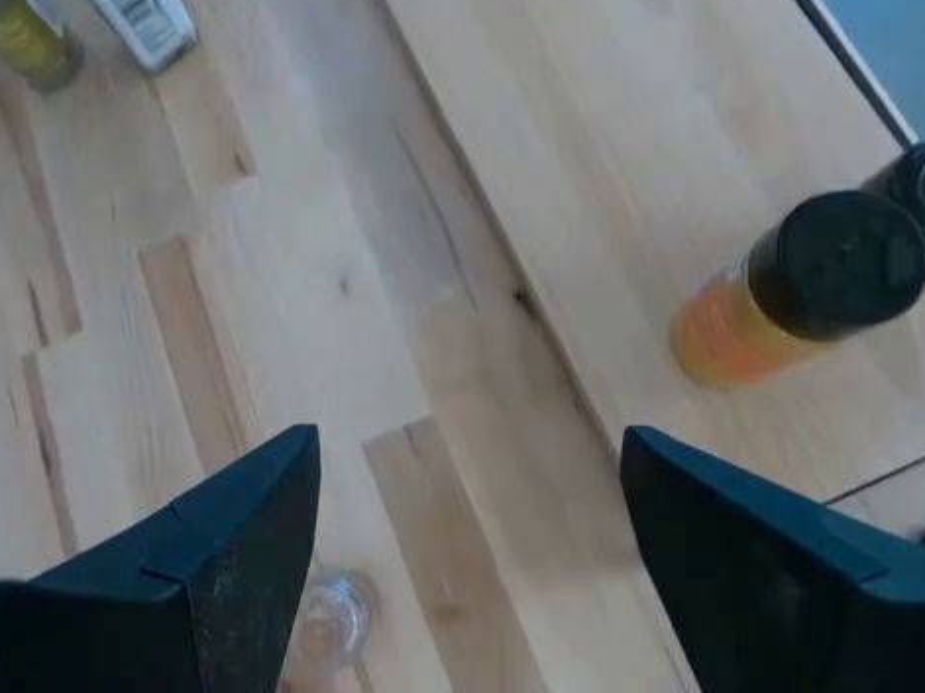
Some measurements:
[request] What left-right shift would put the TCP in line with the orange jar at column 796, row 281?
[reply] right 106 millimetres
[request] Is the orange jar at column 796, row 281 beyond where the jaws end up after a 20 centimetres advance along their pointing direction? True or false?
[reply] false
